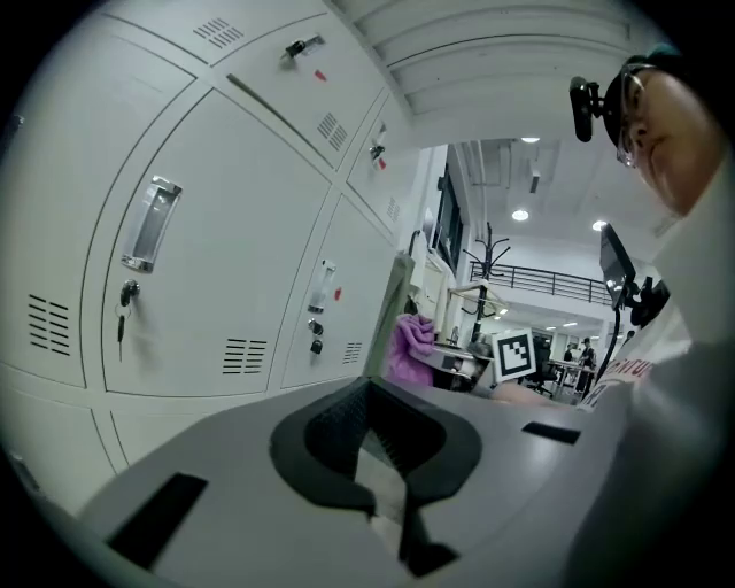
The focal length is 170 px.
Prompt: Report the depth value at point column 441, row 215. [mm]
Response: ~3187 mm.

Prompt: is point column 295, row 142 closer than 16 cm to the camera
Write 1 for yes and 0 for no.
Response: 0

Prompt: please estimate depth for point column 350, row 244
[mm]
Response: ~395 mm.

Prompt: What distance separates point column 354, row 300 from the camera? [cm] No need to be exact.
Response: ~45 cm.

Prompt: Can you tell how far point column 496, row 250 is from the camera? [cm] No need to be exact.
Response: ~546 cm.

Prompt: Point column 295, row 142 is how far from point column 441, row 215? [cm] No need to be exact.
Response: ~363 cm.

